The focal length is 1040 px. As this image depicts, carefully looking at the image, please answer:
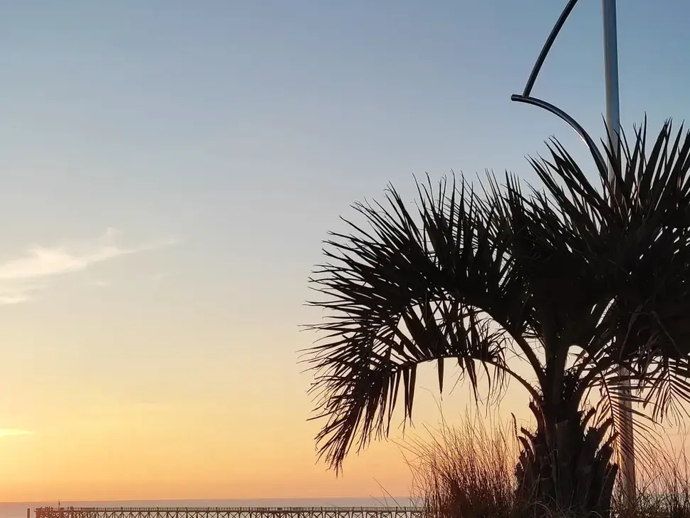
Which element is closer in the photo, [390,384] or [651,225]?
[651,225]

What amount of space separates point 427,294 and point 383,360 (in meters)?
0.39

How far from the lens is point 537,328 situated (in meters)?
3.83

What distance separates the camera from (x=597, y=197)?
3.79m

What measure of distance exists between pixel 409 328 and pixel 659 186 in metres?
1.07

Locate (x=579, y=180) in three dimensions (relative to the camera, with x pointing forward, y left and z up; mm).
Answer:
(3849, -856, 281)

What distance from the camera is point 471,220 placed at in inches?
156

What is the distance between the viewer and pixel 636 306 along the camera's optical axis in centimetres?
350

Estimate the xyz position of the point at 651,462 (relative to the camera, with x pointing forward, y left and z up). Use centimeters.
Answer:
(374, -112, -74)

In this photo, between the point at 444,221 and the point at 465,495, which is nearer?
the point at 465,495

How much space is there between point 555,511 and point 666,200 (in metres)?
1.19

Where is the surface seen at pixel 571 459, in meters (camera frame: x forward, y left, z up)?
(3.51, -0.78, -0.68)

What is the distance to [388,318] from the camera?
13.4 feet

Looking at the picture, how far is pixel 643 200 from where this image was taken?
3715mm

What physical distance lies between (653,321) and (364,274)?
110cm

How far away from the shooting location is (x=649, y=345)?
11.6 feet

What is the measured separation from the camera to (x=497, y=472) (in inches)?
135

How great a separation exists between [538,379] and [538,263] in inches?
16.8

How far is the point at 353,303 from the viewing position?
4.12 meters

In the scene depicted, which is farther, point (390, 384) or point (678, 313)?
point (390, 384)

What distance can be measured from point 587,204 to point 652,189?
23 centimetres
